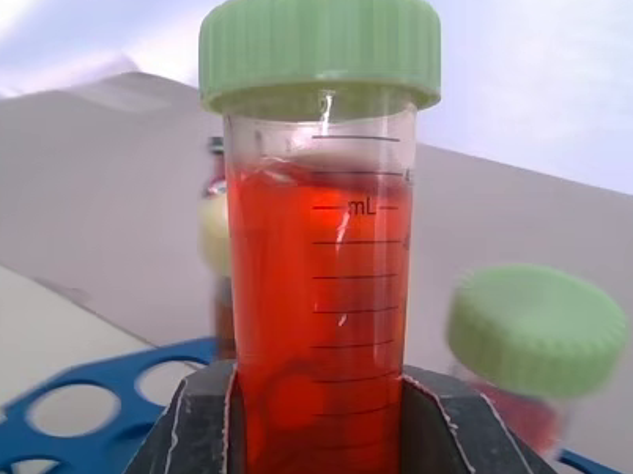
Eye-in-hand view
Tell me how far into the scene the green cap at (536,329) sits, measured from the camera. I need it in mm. About 124 mm
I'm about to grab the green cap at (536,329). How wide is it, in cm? About 3.5 cm
